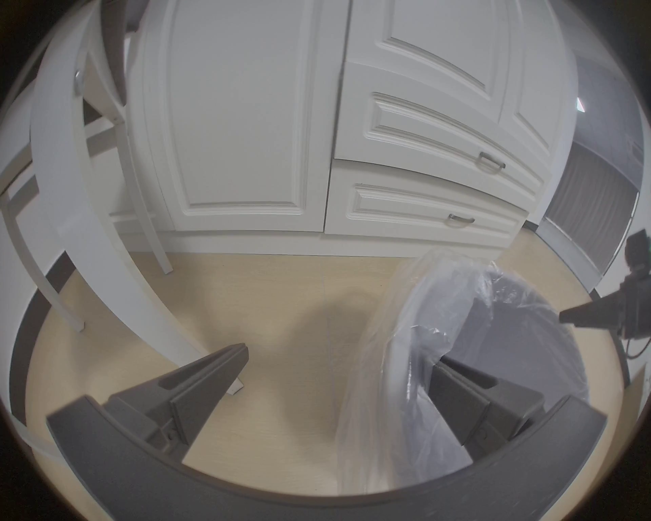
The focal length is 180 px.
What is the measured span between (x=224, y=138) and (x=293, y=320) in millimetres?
383

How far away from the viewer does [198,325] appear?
11.64 inches

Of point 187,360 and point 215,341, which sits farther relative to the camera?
point 215,341

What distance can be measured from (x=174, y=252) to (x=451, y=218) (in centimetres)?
82.2

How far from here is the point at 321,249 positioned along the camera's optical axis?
484mm

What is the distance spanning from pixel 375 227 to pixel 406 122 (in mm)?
249

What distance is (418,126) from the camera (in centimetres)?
26.5

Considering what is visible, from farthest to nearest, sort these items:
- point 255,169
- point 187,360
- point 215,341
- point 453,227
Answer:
1. point 453,227
2. point 255,169
3. point 215,341
4. point 187,360

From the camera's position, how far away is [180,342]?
4.23 inches

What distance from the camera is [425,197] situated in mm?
389

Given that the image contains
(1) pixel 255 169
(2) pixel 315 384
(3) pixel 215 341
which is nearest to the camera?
(2) pixel 315 384

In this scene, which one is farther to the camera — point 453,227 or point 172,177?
point 453,227

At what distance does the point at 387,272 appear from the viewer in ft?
1.57

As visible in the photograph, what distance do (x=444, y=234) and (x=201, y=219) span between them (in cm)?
67.5

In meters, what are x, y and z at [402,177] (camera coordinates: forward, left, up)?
(0.350, -0.171, 0.186)

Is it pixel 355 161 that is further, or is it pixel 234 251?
pixel 234 251

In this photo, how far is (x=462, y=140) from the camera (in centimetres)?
27.6

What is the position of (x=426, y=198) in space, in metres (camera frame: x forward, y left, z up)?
(0.390, -0.252, 0.157)

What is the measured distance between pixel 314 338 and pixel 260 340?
0.10 metres

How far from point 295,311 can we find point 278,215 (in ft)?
0.72

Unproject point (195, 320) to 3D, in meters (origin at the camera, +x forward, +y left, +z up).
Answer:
(0.302, 0.268, -0.123)

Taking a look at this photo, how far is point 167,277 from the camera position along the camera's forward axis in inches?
14.54

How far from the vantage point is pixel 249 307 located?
0.35 metres
